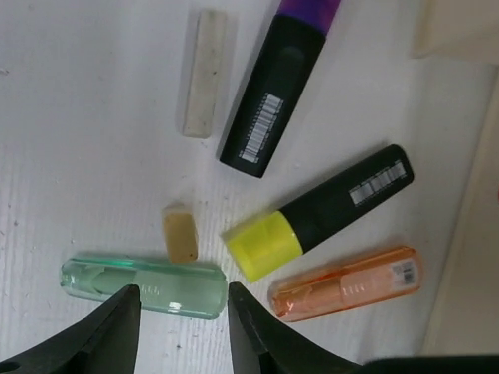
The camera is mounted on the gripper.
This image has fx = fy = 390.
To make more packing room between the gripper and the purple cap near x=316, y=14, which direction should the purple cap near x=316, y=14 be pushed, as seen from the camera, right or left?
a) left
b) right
b
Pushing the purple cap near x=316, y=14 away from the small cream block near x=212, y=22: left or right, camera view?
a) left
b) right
b
